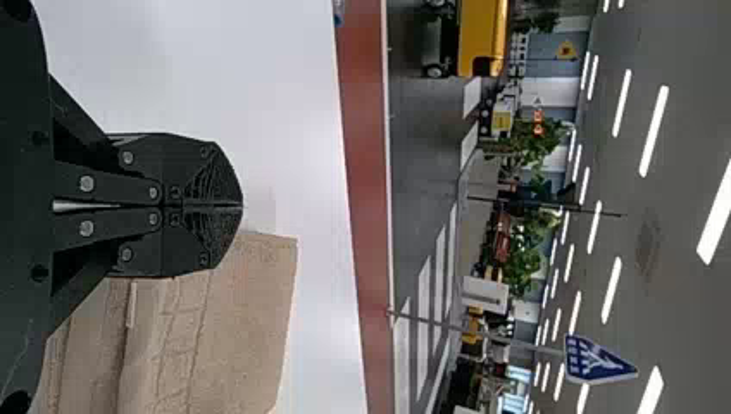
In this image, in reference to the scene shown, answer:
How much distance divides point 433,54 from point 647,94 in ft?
12.938

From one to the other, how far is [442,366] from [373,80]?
6189mm

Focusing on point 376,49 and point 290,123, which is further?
point 376,49

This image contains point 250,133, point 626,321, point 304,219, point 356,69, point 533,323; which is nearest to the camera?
point 250,133

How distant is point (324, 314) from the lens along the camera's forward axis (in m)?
0.556

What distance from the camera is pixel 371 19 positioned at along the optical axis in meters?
2.611

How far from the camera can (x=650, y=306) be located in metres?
4.540

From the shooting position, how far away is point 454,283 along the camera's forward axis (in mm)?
7321

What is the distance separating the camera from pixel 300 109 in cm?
43.1

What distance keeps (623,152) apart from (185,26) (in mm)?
7913

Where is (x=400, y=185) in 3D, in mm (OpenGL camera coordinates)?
(341, 195, -3632)

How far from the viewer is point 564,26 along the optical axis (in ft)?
37.186

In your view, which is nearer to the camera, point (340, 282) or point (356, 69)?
point (340, 282)

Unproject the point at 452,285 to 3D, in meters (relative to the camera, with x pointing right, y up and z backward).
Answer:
(1.674, -1.541, -7.197)

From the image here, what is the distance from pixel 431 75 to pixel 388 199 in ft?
4.667

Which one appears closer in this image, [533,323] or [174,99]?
[174,99]

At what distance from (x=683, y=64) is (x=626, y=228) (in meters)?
2.482

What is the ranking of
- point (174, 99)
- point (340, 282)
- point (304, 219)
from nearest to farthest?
point (174, 99), point (304, 219), point (340, 282)

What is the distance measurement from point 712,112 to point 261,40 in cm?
494.4

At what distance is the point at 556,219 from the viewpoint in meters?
10.953

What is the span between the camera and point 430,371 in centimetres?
612.7

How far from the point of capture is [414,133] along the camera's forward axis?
153.01 inches

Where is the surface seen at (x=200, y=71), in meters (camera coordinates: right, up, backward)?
(-0.133, 0.108, -0.299)
